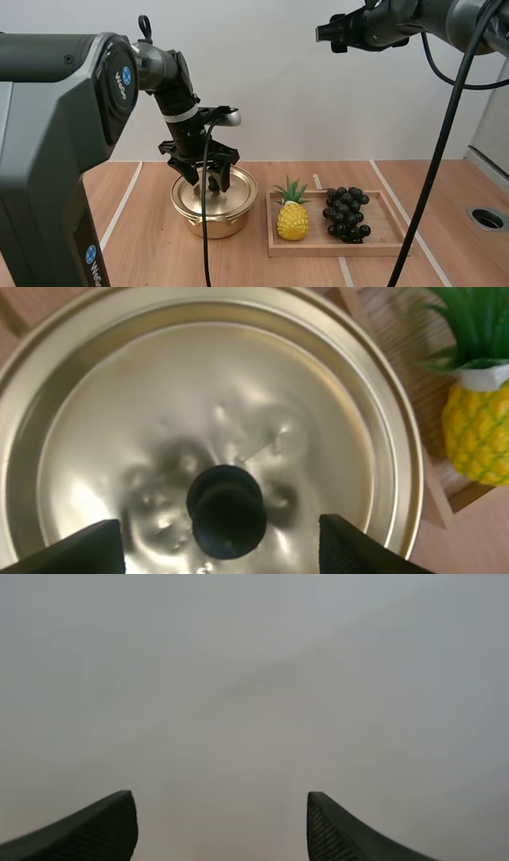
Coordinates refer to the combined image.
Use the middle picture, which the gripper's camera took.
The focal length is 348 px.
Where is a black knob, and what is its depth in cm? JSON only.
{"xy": [226, 513], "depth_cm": 10.5}
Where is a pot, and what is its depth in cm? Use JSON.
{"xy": [326, 437], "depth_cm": 14.0}
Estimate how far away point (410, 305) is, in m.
0.205
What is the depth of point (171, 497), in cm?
12.7
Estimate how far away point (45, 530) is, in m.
0.126
